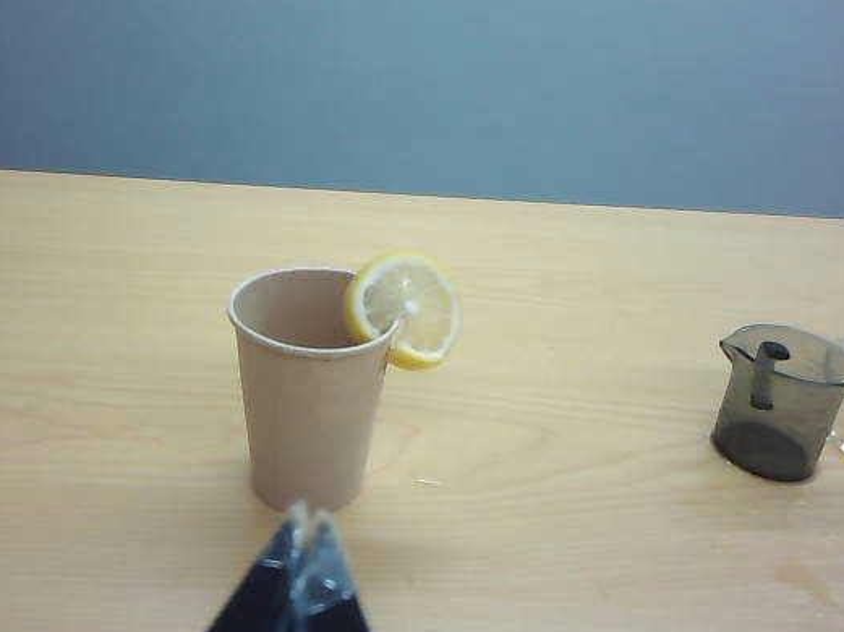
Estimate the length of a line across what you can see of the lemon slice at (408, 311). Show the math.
True size ≈ 5.2 cm
Edge pixels: (356, 275), (453, 343)
Size in pixels = √((453 - 356)² + (343 - 275)²) = 118 px
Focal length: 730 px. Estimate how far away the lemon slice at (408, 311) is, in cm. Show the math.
Depth = focal length × true size / size in pixels = 730 × 5.2 / 118 = 32.2 cm
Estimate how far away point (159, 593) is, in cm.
29.1
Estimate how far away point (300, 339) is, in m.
0.36
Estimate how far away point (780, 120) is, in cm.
71.7
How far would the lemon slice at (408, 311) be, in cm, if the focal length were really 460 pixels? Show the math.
Depth = focal length × true size / size in pixels = 460 × 5.2 / 118 = 20.3 cm
